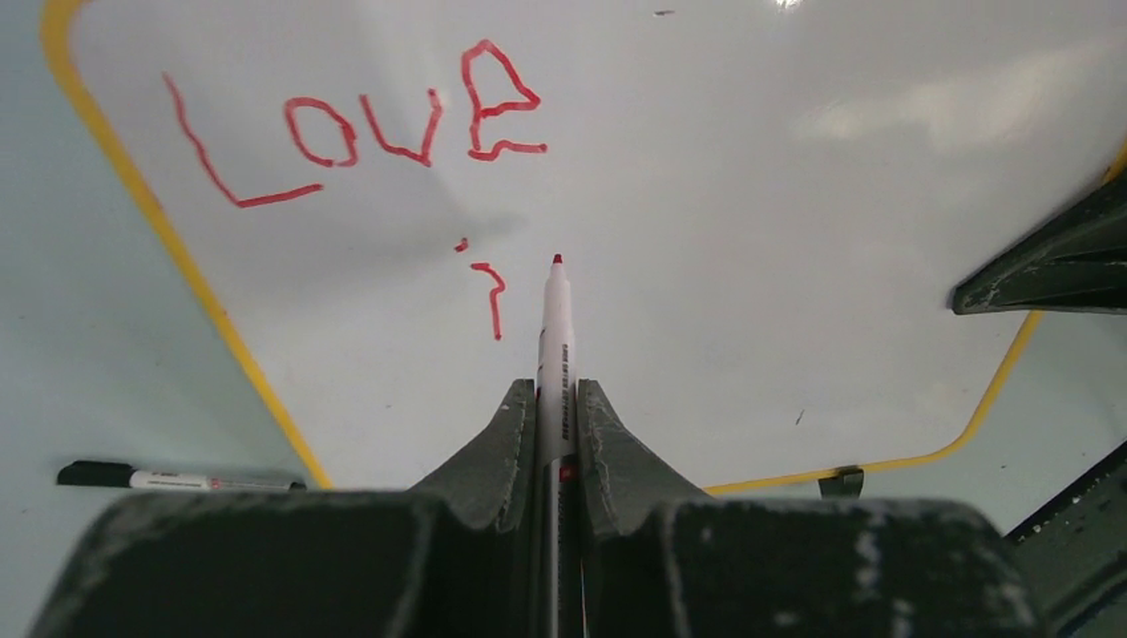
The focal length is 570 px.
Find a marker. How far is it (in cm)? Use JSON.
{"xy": [88, 472], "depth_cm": 33.8}
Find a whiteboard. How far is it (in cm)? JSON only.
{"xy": [776, 160], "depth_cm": 19.8}
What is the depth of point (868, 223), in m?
0.220
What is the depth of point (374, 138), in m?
0.184
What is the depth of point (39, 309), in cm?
35.2
